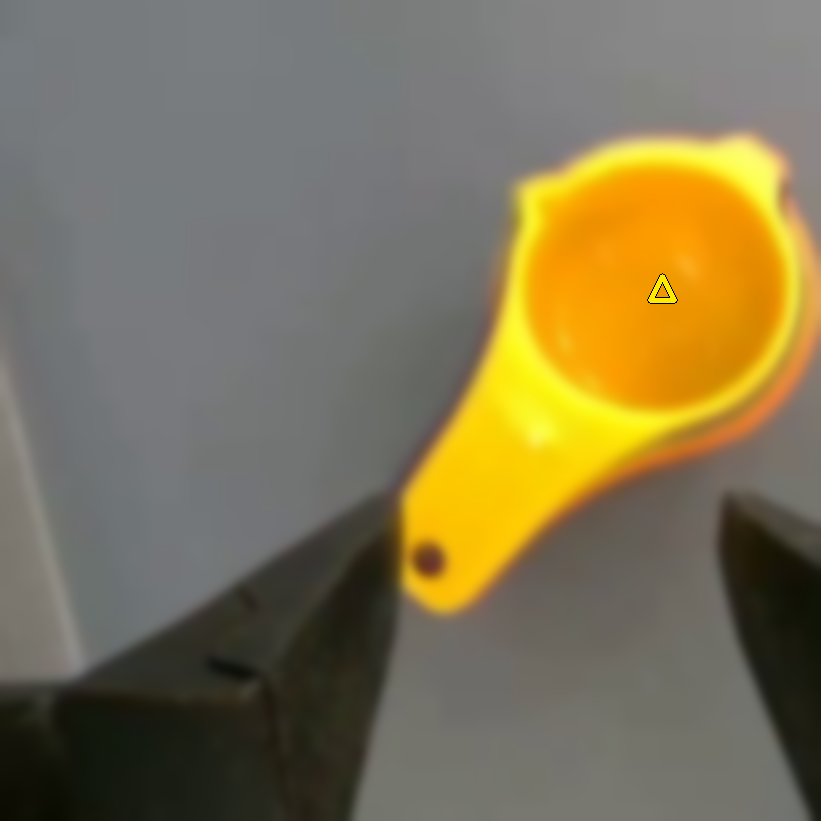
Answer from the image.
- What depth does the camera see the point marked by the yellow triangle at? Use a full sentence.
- Looking through the camera, the point marked by the yellow triangle is about 203 mm away.
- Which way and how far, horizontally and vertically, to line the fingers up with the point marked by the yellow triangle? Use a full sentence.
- The in-plane displacement between the gripper axis and the point marked by the yellow triangle amounts to 29 mm right and 17 mm up.
